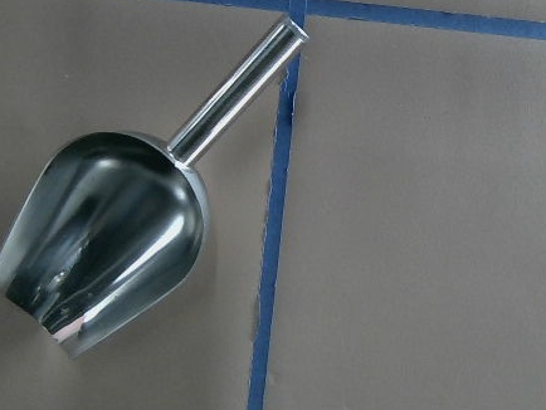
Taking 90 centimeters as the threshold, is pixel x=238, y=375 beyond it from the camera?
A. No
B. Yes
A
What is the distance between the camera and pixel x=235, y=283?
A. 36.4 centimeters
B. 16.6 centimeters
A
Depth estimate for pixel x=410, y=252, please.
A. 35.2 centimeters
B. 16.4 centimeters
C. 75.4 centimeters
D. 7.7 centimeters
A
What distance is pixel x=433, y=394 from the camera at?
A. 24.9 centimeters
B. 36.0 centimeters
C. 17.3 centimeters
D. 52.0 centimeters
B
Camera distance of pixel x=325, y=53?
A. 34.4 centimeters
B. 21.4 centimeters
A
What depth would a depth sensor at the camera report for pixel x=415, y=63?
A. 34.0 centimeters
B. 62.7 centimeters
A
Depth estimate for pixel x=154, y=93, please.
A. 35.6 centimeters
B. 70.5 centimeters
A
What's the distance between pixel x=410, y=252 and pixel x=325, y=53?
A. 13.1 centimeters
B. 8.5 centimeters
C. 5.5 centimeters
A
